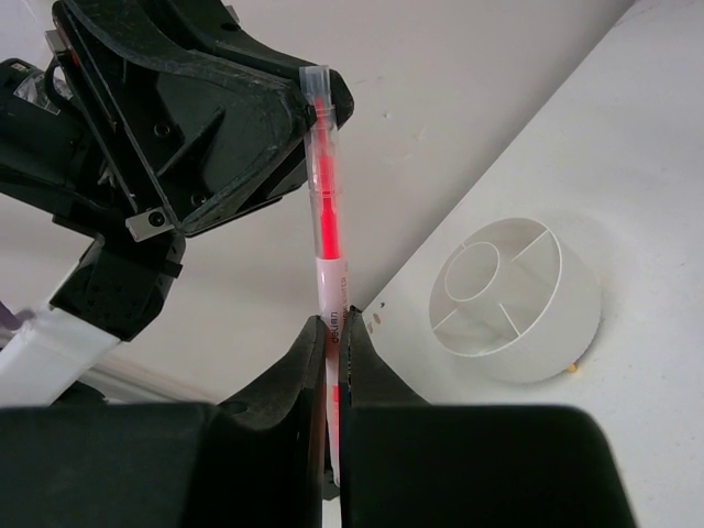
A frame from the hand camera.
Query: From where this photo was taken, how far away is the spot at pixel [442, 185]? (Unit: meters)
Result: 0.689 meters.
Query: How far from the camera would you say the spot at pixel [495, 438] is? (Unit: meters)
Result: 0.032 meters.
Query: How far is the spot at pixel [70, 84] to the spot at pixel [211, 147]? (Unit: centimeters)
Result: 7.3 centimeters.
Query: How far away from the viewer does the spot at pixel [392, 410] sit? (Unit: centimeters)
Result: 3.3 centimeters.
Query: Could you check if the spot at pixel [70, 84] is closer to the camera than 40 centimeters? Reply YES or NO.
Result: YES.
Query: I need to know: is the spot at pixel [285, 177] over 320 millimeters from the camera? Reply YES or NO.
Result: NO.
